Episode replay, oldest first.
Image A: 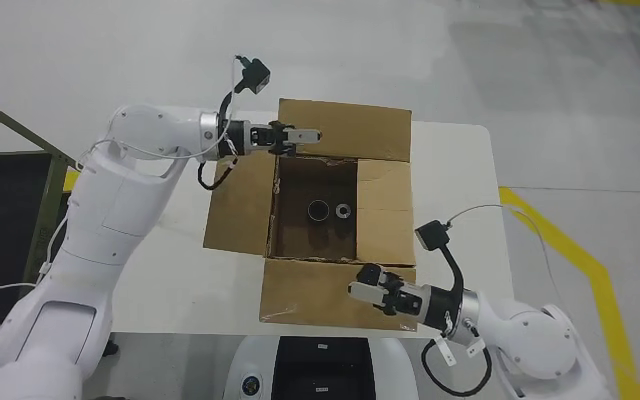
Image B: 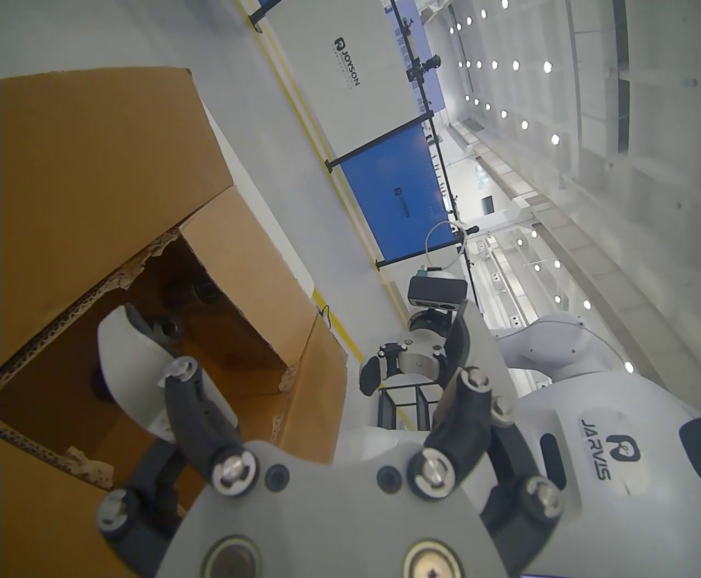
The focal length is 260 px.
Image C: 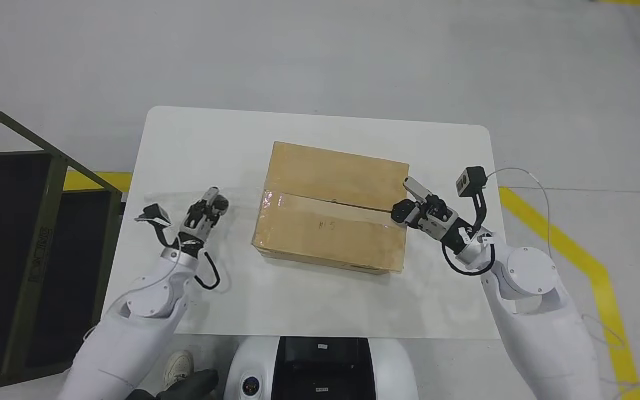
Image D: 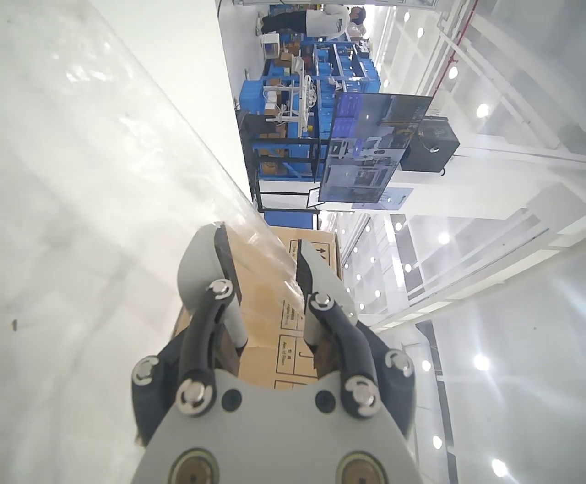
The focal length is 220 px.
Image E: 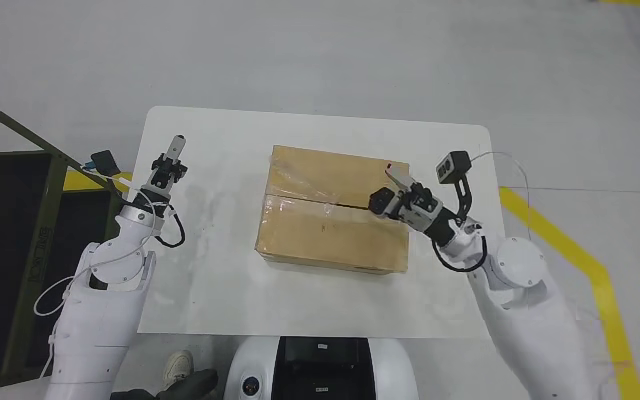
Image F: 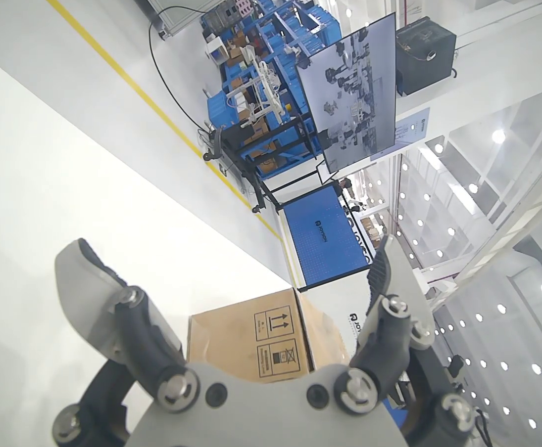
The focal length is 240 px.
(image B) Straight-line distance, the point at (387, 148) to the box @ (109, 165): 2.97 m.
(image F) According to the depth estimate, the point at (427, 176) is 5.17 m from the camera.
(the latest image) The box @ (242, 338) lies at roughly 0.27 m from the camera.
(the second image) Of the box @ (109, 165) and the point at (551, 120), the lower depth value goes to the box @ (109, 165).
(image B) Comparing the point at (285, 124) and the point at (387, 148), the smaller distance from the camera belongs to the point at (285, 124).
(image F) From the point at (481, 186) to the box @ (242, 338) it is 5.87 m.
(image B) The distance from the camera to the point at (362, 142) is 2.68 m.
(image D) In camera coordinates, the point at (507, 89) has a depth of 3.08 m.
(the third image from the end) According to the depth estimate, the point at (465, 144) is 3.51 m from the camera.
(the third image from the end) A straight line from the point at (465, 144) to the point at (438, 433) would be 5.63 m long.
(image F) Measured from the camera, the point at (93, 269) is 0.08 m away.
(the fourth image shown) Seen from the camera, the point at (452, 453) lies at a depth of 3.83 m.
